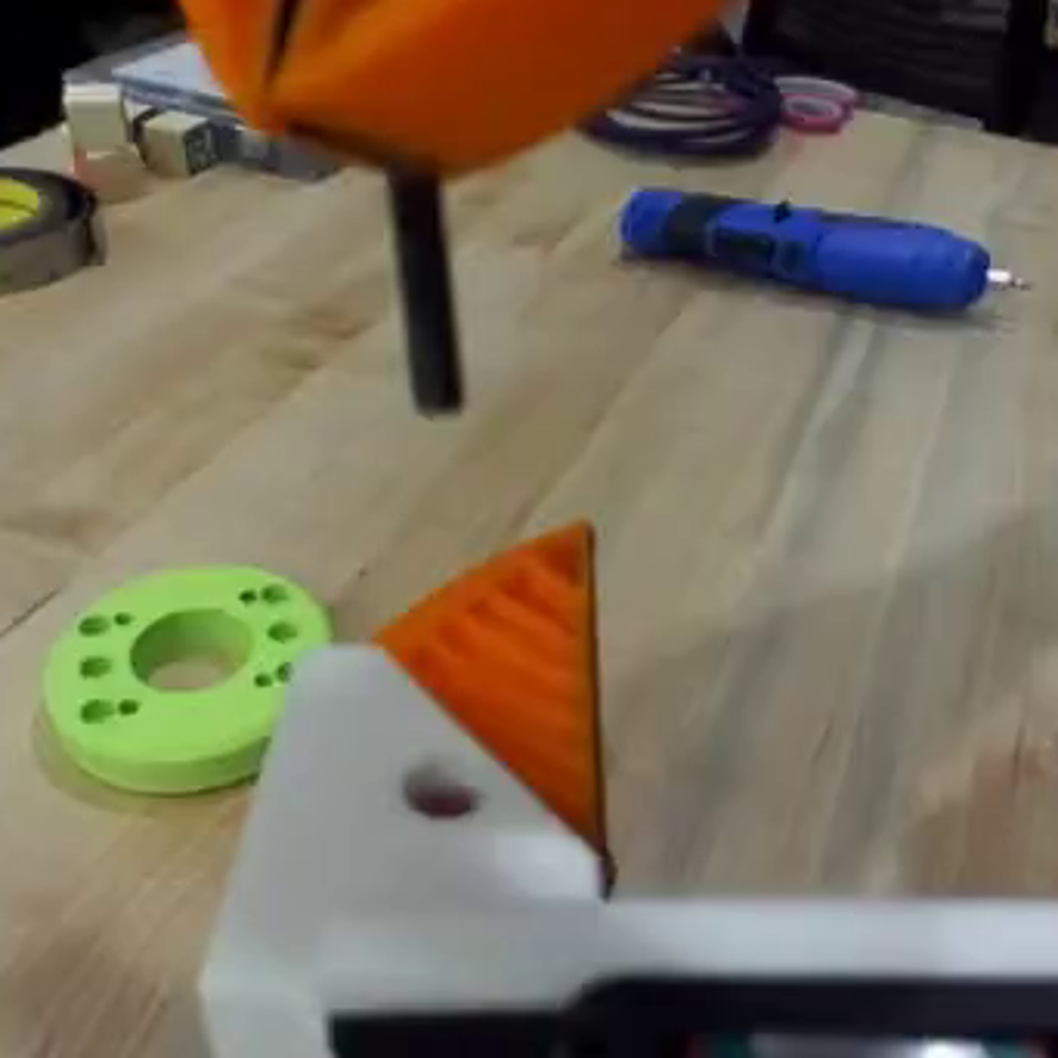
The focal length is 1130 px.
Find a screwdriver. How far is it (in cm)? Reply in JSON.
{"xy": [892, 264], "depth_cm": 60.7}
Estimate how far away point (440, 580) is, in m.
0.424
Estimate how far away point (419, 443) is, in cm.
49.5
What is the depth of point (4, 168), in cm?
63.0
